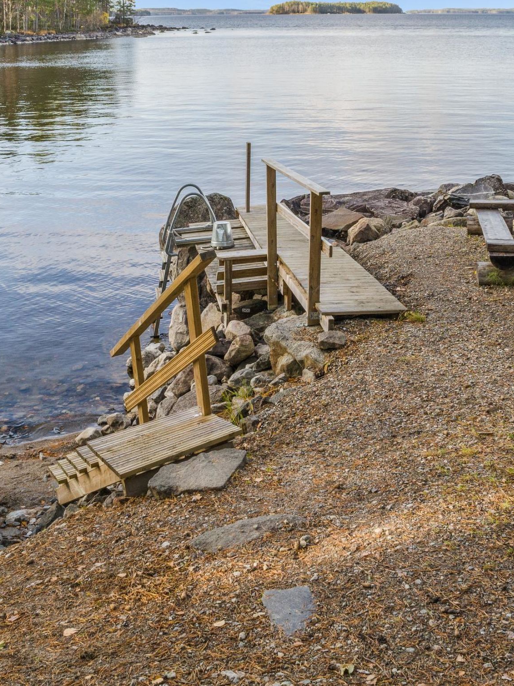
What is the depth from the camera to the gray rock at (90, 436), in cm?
1028.9
